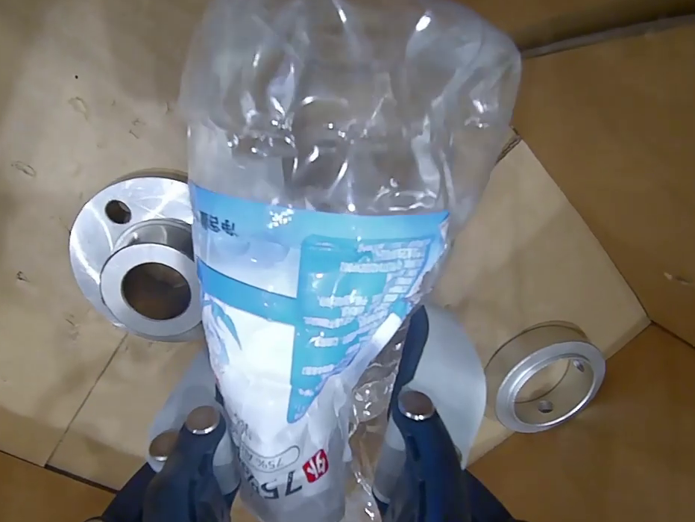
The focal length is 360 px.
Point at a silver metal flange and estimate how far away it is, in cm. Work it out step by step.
Location: (558, 347)
Edge pixels: (494, 409), (591, 344)
Size in pixels = √((591 - 494)² + (409 - 344)²) = 117 px
True size ≈ 4.9 cm
Depth = focal length × true size / size in pixels = 360 × 4.9 / 117 = 15.1 cm
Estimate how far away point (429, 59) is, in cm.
6.0
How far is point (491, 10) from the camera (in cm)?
7.4
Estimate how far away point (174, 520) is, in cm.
6.5
